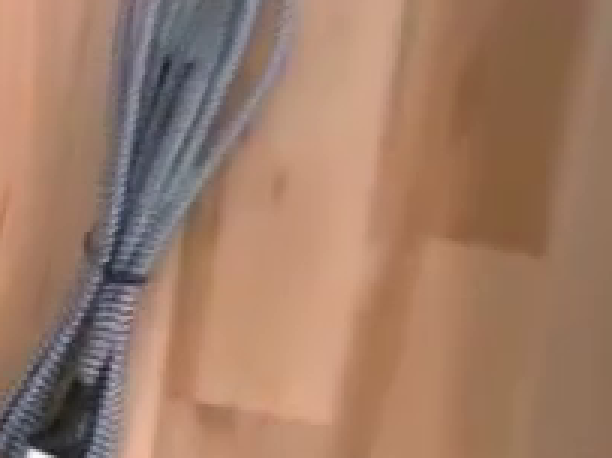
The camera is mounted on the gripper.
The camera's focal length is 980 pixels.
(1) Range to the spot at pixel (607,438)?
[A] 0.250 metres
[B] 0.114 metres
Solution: A
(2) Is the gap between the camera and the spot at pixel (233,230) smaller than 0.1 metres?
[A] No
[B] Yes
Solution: A
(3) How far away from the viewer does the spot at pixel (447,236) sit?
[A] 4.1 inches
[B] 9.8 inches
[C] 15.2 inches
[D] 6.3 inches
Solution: B
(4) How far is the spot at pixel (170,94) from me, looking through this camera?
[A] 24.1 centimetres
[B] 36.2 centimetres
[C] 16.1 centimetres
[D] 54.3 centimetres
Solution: A
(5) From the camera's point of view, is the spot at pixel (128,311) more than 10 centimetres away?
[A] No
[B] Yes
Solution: B
